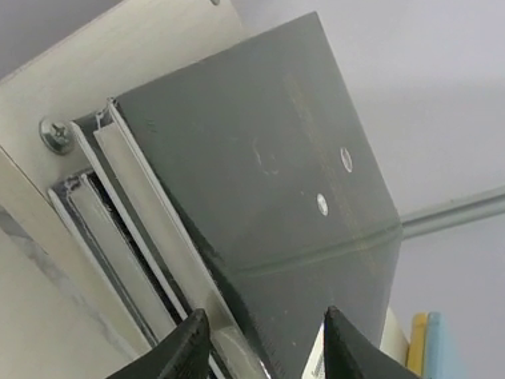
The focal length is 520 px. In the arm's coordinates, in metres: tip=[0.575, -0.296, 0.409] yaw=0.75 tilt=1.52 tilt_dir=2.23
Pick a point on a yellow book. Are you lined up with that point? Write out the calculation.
Yellow book: at (419, 320)
Spot straight below the gripper: (236, 327)
Error right in the image ≈ 0.296 m
Error up in the image ≈ 0.131 m
Image right, in the arm's axes = (cos(yaw), sin(yaw)) = (cos(0.75), sin(0.75)) = (0.732, 0.682)
Image up, in the arm's axes = (-sin(yaw), cos(yaw)) = (-0.682, 0.732)
Move = error right × image right + error up × image up = 0.296 × (0.732, 0.682) + 0.131 × (-0.682, 0.732) = (0.127, 0.298) m
Goal = tip + move = (0.575, -0.296) + (0.127, 0.298) = (0.702, 0.002) m
Distance to move = √(0.127² + 0.298²) = 0.324 m
Lined up (within 0.02 m)? 0.324 ≥ 0.02, so no
